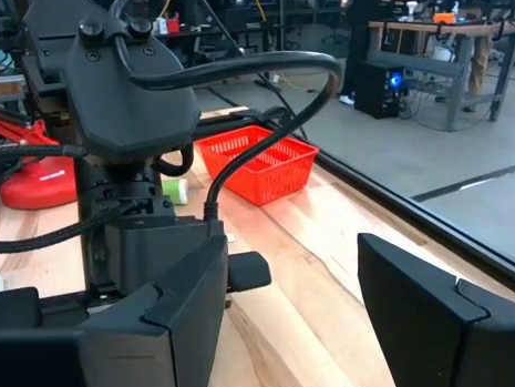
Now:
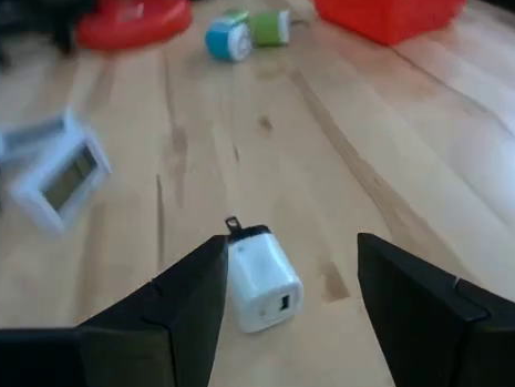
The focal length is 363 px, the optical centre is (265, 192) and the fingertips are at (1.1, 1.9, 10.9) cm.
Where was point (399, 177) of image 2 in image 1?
[259, 316]
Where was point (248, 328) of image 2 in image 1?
out of view
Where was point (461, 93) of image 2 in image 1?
[303, 245]
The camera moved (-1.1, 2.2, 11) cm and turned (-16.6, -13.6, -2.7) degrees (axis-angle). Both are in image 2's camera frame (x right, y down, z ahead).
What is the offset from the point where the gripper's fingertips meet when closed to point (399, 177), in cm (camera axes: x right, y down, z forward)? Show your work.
In image 1: (259, 316)
Lens distortion: small
With the camera's turn undone = (259, 316) rotated by (16.6, 13.6, 2.7) degrees = (342, 209)
Disparity in x = 342 - 399 = -57 px
Pixels from centre = 342 - 265 = 77 px
Depth = (focal length * move right - pixels from centre * move ahead) / disparity = (363 * (-1.1) - 77 * 11) / (-57) = (-399.3 - 847) / (-57) = -1246.3 / (-57) = 21.9 cm
Right of the camera = (x - centre x) * depth / focal length = (399 - 265) * 21.9 / 363 = 8.1 cm
Down from the camera = (y - centre y) * depth / focal length = (177 - 192) * 21.9 / 363 = -0.9 cm
Offset = (right, down, depth) - fingertips = (8.1, -0.9, 21.9) - (1.1, 1.9, 10.9) = (7.0, -2.8, 11.0) cm
If I closed now, would that point be between the fingertips? no
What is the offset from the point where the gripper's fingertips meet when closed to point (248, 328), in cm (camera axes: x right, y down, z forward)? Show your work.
In image 1: out of view, so can't triangulate
Estimated depth: about 15.3 cm
Right of the camera = (x - centre x) * depth / focal length = (248 - 265) * 15.3 / 363 = -0.7 cm
Down from the camera = (y - centre y) * depth / focal length = (328 - 192) * 15.3 / 363 = 5.7 cm
Offset = (right, down, depth) - fingertips = (-0.7, 5.7, 15.3) - (1.1, 1.9, 10.9) = (-1.8, 3.8, 4.4) cm
If I closed now, would that point be between the fingertips? no
